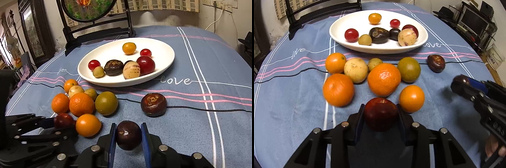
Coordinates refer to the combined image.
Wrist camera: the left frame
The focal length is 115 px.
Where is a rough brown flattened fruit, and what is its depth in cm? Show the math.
Pixel: (154, 104)
Opposite edges: (140, 106), (166, 104)
Size in pixels = √((166 - 140)² + (106 - 104)²) = 26 px
True size ≈ 4.0 cm
Depth = focal length × true size / size in pixels = 115 × 4.0 / 26 = 17.7 cm
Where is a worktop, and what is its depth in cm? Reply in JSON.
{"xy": [214, 124], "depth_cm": 13.3}
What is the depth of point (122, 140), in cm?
10.4
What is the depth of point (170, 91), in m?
0.200
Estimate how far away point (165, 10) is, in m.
0.775
